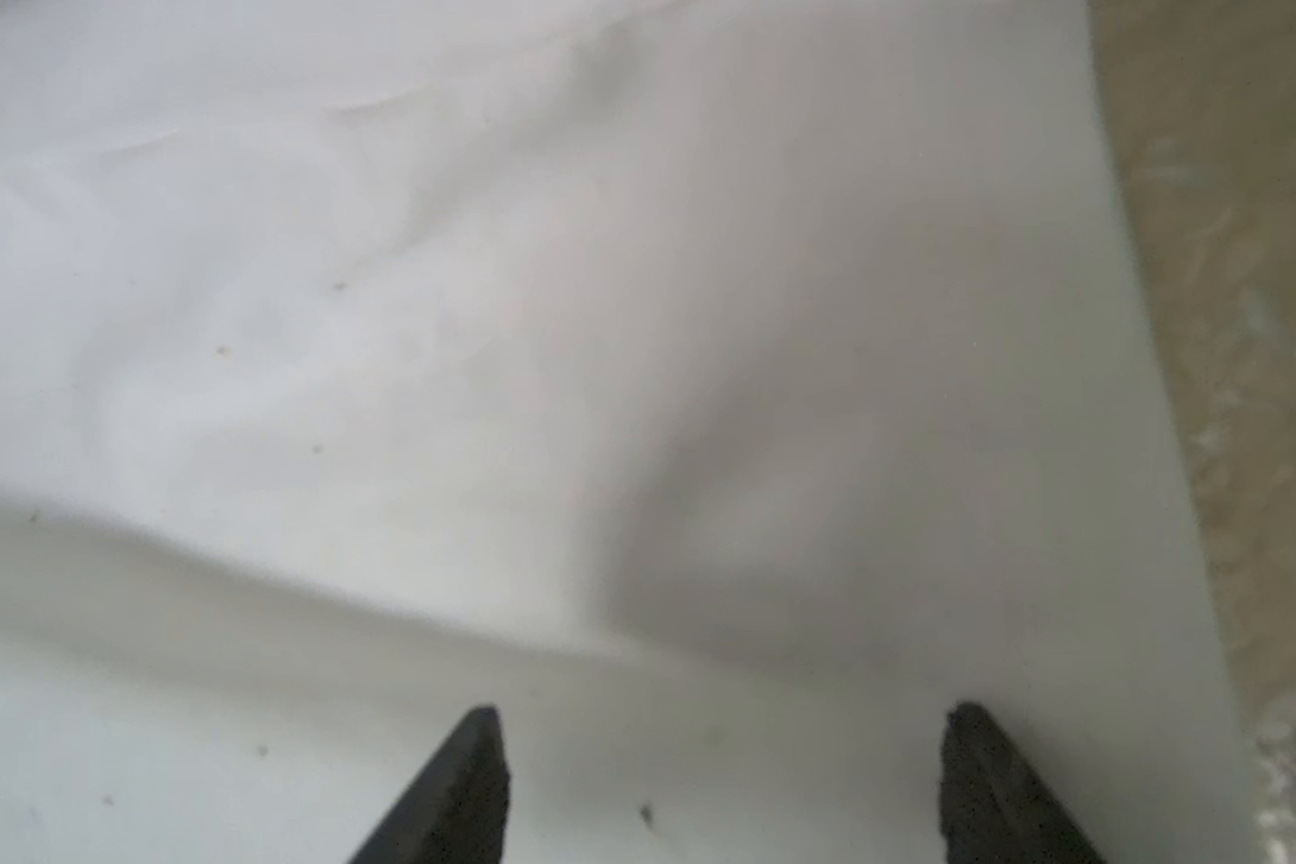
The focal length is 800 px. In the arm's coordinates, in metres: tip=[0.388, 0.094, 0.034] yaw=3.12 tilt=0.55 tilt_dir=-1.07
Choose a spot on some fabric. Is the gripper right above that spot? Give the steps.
Fabric: at (360, 231)
Spot straight below the gripper: (745, 723)
Gap right in the image: about -0.052 m
Gap up in the image: about 0.063 m
Image right, in the arm's axes = (cos(yaw), sin(yaw)) = (cos(3.12), sin(3.12)) = (-1.000, 0.022)
Image up, in the arm's axes = (-sin(yaw), cos(yaw)) = (-0.022, -1.000)
Move = gap right * image right + gap up * image up = -0.052 * (-1.000, 0.022) + 0.063 * (-0.022, -1.000) = (0.051, -0.064) m
Goal = tip + move = (0.388, 0.094) + (0.051, -0.064) = (0.439, 0.030) m
Distance to move = sqrt(0.051^2 + (-0.064)^2) = 0.082 m
Lined up (within 0.02 m)? 0.082 >= 0.02, so no
